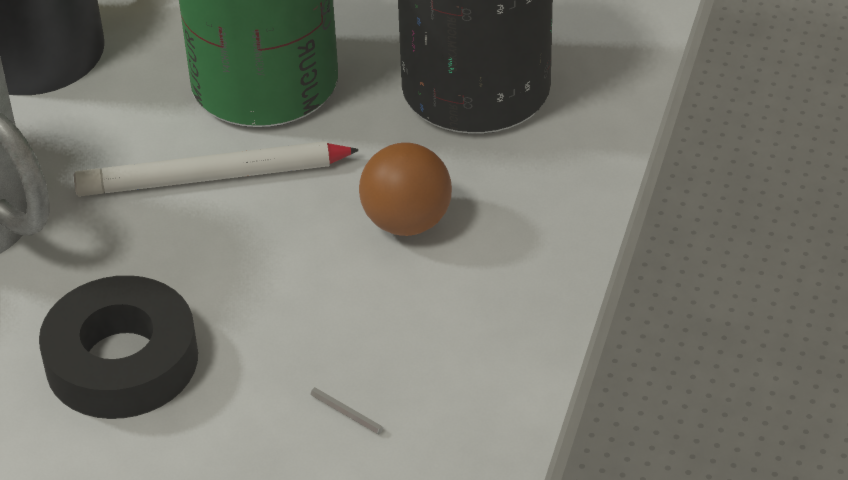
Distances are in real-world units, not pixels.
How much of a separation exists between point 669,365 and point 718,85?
0.362 metres

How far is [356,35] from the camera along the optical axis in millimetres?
1072

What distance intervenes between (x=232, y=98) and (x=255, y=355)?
0.491 feet

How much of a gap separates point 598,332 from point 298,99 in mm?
196

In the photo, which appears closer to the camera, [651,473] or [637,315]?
[651,473]

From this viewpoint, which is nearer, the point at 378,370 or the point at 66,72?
the point at 378,370

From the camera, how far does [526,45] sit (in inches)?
38.72

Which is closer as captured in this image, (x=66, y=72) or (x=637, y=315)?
(x=66, y=72)

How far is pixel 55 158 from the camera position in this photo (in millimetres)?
1013

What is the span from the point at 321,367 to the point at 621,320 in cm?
90.2

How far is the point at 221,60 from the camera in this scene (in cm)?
99.3

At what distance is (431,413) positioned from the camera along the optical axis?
89.4 centimetres

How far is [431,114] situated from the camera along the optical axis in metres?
1.013

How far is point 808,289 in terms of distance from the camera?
181.0 cm

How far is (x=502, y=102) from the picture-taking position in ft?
3.282

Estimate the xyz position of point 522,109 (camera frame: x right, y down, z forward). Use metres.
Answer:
(0.048, -0.063, 1.010)

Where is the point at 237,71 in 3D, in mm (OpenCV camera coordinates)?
(-89, -80, 995)
